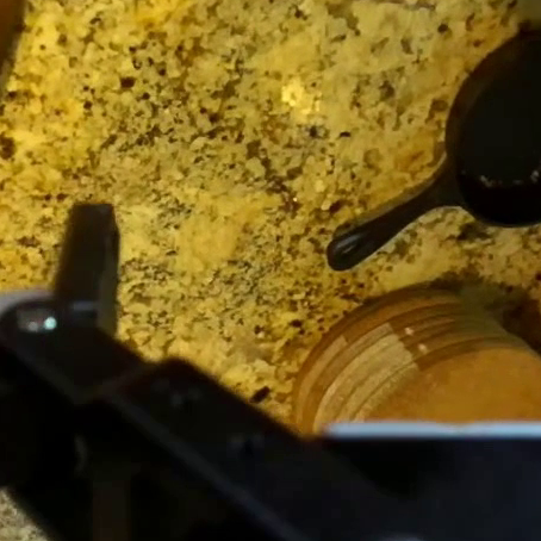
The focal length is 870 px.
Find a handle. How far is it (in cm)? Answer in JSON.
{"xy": [360, 238], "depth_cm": 61.3}
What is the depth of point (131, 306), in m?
0.61
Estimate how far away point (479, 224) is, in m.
0.67
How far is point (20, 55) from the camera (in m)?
0.49
